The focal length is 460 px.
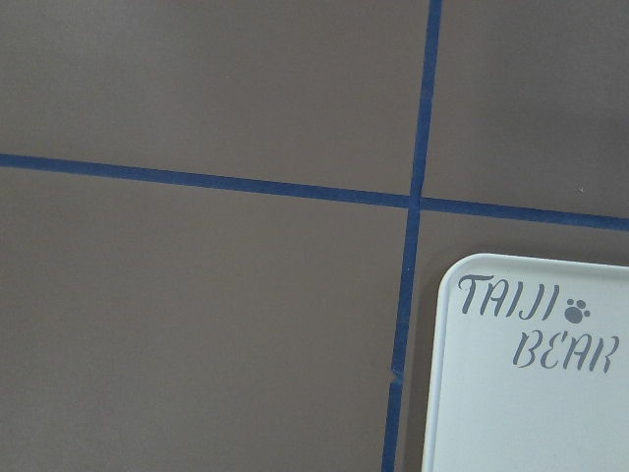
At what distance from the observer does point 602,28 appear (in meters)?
0.354

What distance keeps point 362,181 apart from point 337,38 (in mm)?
112

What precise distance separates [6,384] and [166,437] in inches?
5.20

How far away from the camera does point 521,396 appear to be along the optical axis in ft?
1.158

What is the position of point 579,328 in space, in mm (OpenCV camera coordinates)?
(205, 70, 353)

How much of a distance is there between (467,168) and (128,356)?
0.301 metres

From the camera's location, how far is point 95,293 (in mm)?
355

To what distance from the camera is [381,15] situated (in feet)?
1.163

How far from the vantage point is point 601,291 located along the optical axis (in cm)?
35.3

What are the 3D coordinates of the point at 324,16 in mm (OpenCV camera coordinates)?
(8, -172, 354)

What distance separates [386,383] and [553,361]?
13.0 centimetres

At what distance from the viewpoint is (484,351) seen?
0.353 metres

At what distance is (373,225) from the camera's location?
13.98 inches

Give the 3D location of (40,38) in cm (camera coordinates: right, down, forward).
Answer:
(-21.4, -15.6, 35.5)

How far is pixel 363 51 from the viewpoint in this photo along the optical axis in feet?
1.163

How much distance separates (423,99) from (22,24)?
1.045 feet

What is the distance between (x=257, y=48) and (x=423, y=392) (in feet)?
0.972

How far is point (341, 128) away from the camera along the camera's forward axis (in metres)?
0.355
